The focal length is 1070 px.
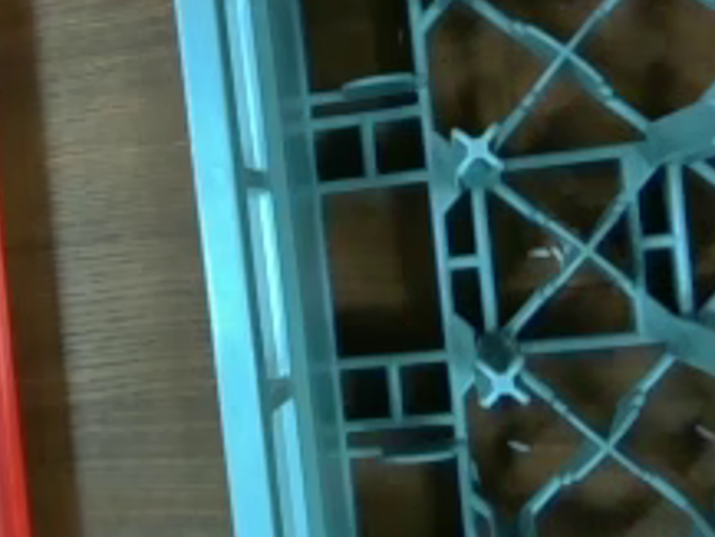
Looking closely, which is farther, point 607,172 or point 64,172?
point 64,172

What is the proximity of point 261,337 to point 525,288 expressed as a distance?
10.0cm

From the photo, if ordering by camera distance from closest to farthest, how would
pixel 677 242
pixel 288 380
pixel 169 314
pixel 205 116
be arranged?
pixel 205 116, pixel 288 380, pixel 677 242, pixel 169 314

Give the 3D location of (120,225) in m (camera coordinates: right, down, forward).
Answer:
(-0.078, -0.014, 0.342)

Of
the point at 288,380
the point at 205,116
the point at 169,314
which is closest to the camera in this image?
the point at 205,116

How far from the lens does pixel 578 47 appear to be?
31.7 centimetres

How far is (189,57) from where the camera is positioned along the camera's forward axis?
0.769ft

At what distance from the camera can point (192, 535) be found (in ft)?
1.13

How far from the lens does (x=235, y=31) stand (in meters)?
0.26

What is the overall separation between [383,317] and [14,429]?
0.411 feet

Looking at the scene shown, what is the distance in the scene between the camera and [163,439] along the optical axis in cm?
34.3

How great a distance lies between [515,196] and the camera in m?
0.31

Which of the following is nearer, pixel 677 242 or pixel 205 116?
pixel 205 116

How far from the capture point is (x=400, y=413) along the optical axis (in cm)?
32.0

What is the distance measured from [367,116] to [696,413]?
0.13m

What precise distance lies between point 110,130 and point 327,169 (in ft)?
0.25

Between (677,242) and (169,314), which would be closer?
(677,242)

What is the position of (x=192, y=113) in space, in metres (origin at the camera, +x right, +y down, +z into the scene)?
(-0.037, -0.034, 0.235)

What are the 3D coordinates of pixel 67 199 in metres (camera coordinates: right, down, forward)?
(-0.096, -0.023, 0.344)

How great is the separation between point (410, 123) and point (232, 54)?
76 millimetres

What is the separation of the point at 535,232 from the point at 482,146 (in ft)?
0.15

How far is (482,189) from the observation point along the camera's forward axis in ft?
1.02

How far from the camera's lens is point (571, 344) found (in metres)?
0.31
